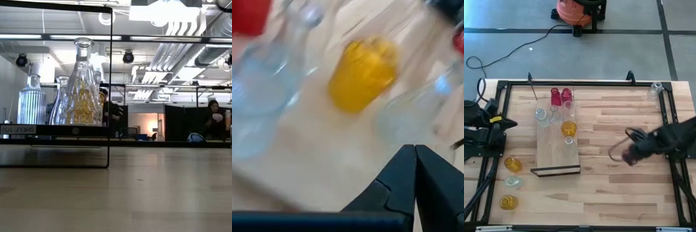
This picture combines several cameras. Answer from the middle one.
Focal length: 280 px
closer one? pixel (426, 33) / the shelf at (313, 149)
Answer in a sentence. From the camera's viewpoint, the closer of pixel (426, 33) and the shelf at (313, 149) is the shelf at (313, 149).
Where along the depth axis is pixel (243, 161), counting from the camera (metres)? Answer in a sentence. Along the camera's viewing axis, pixel (243, 161) is 0.302 metres out.
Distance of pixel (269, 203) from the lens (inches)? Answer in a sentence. Pixel (269, 203) lies at roughly 13.1 inches from the camera.
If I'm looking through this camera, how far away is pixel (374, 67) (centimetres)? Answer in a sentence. The camera is separated from pixel (374, 67) by 31.3 centimetres.
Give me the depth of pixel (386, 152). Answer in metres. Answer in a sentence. Along the camera's viewing axis, pixel (386, 152) is 0.377 metres out.
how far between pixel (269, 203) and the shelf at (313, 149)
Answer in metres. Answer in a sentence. Pixel (269, 203) and the shelf at (313, 149) are 0.076 metres apart.
